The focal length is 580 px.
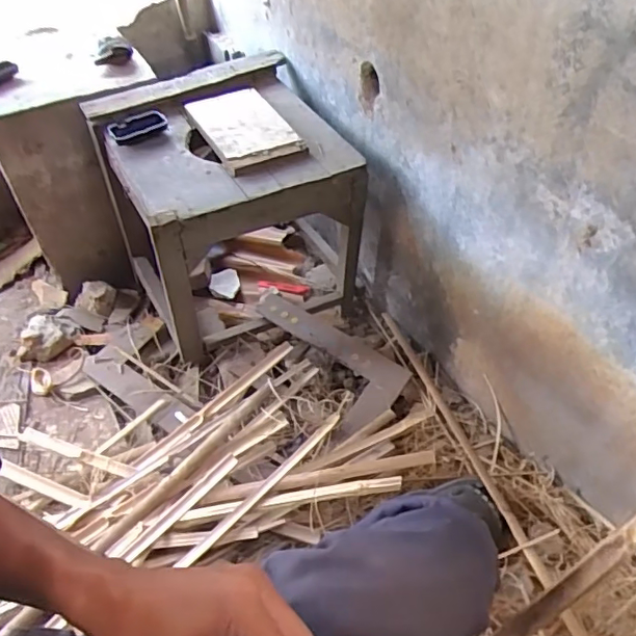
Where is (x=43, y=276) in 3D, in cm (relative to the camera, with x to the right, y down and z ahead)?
(-69.0, -10.3, 146.3)

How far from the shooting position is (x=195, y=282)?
1.432 metres

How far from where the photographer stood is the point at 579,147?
29.35 inches

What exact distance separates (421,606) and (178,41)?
1.501 meters

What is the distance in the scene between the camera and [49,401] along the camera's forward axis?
4.062ft

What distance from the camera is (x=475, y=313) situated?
1.096 meters

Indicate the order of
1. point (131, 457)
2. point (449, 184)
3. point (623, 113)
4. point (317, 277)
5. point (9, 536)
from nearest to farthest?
point (9, 536) < point (623, 113) < point (449, 184) < point (131, 457) < point (317, 277)

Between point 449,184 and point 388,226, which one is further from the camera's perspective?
point 388,226

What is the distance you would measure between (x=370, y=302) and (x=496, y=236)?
0.493 meters

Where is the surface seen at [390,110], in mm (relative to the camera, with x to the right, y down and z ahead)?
(132, -379, 1065)

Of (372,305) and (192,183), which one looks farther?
(372,305)

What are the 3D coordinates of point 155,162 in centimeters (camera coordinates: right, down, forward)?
(-30.7, -29.3, 110.1)

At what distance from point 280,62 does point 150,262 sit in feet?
1.791

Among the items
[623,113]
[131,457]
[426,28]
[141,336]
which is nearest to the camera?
[623,113]

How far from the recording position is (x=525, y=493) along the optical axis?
1051mm

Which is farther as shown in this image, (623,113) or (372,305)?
(372,305)

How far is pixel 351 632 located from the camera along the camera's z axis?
0.504m

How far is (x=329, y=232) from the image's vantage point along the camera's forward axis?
1.498m

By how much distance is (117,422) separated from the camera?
47.03 inches

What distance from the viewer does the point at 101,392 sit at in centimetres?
122.4

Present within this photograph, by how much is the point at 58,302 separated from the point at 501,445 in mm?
1065

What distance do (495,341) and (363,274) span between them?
0.405m

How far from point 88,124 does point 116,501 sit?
0.720 meters
